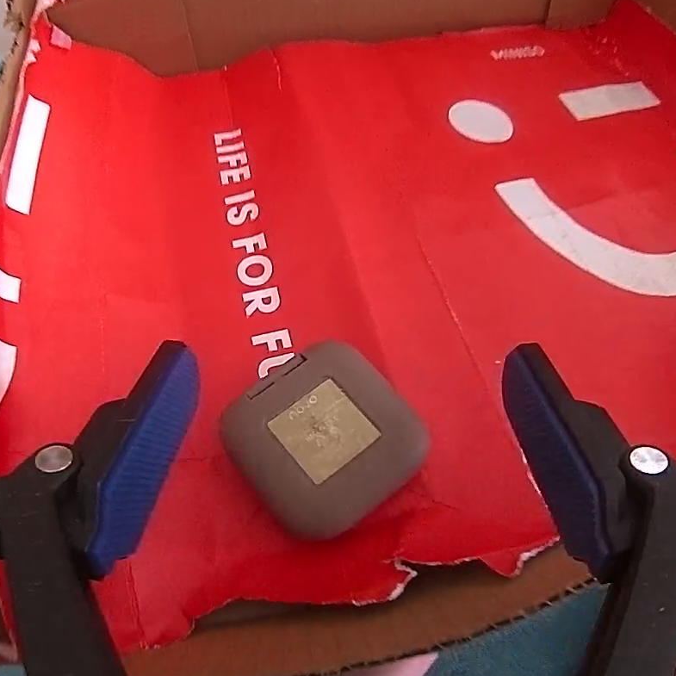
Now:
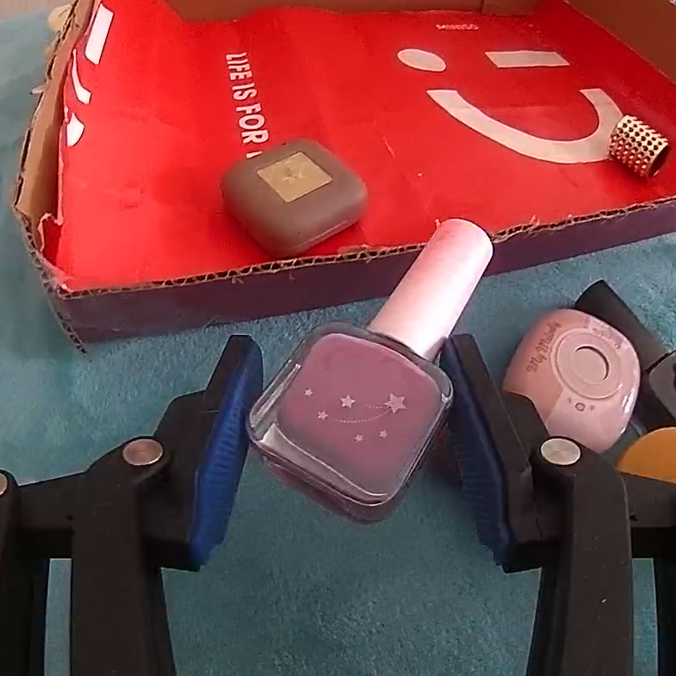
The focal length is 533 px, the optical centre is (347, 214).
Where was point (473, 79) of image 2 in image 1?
[548, 152]
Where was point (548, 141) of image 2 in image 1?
[651, 257]
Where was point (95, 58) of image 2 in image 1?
[23, 205]
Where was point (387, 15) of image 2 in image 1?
[427, 43]
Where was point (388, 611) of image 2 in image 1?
out of view
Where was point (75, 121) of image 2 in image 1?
[0, 346]
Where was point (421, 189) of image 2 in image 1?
[499, 385]
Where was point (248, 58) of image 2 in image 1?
[244, 141]
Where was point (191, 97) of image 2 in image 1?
[168, 228]
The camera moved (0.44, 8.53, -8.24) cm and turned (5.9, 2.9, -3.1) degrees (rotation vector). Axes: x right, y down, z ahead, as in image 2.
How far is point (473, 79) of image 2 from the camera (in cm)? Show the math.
Same point in image 1: (548, 152)
Lens distortion: too large to triangulate
Estimated depth ≈ 32.6 cm
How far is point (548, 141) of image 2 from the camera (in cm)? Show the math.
Same point in image 1: (651, 257)
Lens distortion: too large to triangulate
Estimated depth ≈ 27.9 cm
